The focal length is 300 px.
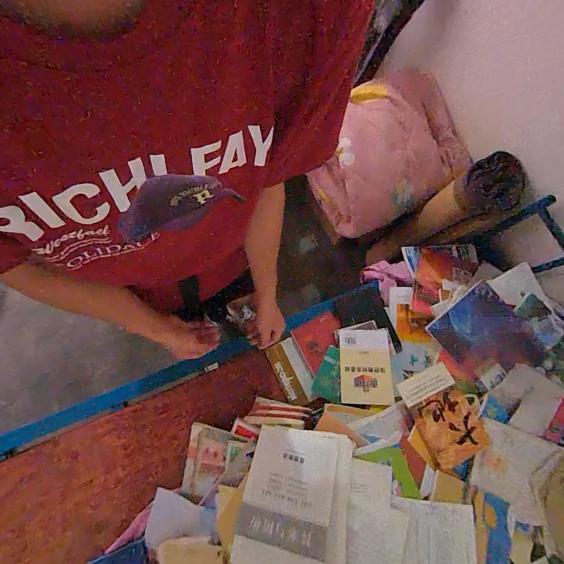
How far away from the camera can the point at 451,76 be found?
3.005 ft

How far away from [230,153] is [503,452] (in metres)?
0.858

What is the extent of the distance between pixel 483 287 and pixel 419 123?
0.574 m

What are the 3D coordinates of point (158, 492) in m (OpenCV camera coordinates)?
(-0.320, 0.542, 0.761)

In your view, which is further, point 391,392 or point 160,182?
point 391,392

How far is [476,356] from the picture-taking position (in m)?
0.745

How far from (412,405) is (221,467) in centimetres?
49.8

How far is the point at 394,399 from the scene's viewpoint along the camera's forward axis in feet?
2.559

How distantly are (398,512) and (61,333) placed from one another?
867mm

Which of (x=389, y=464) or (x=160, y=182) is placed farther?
(x=389, y=464)

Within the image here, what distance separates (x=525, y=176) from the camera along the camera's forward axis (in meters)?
0.846

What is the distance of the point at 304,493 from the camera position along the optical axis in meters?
0.632

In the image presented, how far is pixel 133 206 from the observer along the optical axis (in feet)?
0.887

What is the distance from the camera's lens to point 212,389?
85.0 cm

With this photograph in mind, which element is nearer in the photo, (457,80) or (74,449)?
(74,449)

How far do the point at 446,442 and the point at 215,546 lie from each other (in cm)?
57.9

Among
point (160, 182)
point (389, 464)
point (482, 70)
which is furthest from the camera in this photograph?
point (482, 70)

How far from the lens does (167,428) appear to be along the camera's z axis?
32.57 inches

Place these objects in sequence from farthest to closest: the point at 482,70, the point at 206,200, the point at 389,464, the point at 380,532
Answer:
the point at 482,70, the point at 389,464, the point at 380,532, the point at 206,200

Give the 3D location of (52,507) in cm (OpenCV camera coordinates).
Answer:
(-60.7, 59.6, 78.0)

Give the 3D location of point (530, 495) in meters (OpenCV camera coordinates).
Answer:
(0.588, 0.506, 0.698)

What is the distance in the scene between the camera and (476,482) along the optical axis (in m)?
0.660

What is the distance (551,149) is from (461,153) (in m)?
0.226
